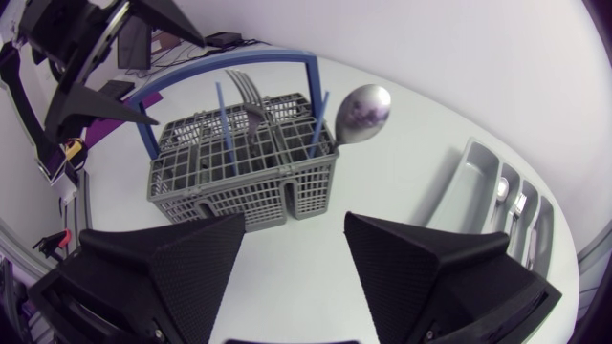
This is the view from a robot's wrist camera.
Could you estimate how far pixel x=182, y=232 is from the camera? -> roughly 6.1 cm
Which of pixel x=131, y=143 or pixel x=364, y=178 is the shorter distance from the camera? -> pixel x=364, y=178
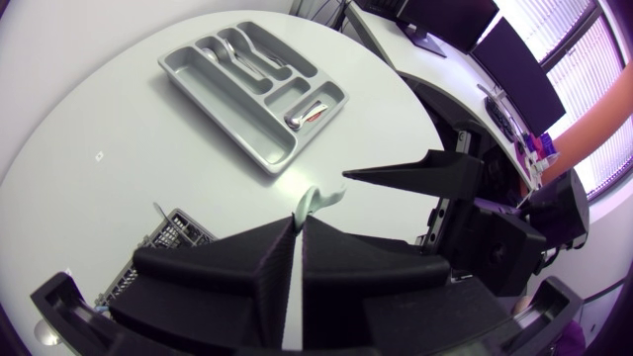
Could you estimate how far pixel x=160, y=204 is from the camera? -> roughly 30.7 cm
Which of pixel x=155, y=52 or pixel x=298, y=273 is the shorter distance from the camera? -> pixel x=298, y=273
